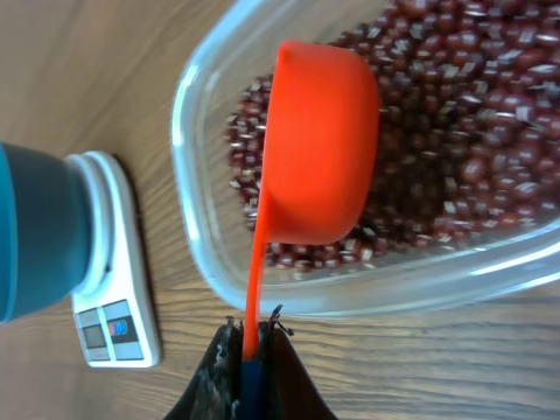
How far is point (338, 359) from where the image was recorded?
203 millimetres

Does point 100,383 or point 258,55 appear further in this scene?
point 100,383

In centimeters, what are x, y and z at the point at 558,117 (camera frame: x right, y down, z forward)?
(7.8, -2.6, 10.8)

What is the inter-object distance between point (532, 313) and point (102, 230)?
31.3cm

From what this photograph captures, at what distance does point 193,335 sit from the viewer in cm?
29.7

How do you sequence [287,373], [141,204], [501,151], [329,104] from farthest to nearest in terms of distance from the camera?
[141,204] → [501,151] → [329,104] → [287,373]

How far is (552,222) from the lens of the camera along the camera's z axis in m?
0.110

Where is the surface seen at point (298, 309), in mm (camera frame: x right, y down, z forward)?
(6, 34, 129)

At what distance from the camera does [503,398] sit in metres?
0.151

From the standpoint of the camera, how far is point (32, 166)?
305 millimetres

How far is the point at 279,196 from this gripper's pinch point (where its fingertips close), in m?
0.039

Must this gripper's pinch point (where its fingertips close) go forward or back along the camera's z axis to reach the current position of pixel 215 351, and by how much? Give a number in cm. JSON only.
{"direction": "back", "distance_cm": 2.1}

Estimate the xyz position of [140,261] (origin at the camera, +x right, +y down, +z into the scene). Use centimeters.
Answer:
(-12.6, 4.7, 33.7)

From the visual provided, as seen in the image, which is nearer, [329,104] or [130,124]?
[329,104]

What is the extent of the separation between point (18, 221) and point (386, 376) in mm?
276

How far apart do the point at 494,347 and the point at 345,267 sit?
0.066 metres

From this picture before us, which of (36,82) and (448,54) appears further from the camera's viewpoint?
(36,82)

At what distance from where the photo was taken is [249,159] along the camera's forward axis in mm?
174

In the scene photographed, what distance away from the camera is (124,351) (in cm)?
34.6

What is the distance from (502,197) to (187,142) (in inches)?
4.93

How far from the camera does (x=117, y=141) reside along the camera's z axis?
387mm

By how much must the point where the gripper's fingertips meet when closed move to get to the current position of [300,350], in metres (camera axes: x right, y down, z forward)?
(0.016, 0.048, 0.127)

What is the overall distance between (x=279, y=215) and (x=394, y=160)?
66 millimetres

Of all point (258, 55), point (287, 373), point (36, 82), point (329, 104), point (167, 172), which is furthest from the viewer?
point (36, 82)

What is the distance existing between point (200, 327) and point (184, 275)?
4.2 cm

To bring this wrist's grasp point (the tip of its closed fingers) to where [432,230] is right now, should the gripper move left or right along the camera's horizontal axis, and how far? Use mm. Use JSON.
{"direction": "right", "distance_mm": 58}

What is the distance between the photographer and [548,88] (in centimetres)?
11.1
